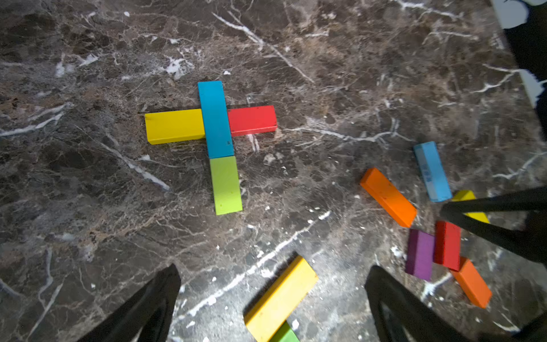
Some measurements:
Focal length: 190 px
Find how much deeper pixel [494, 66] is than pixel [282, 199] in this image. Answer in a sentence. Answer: That's about 6.3 in.
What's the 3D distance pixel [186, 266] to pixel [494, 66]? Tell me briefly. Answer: Roughly 26.5 in in a straight line.
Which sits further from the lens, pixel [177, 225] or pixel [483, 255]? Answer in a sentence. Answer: It's pixel [483, 255].
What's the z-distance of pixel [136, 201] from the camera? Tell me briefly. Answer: Approximately 8.2 in.
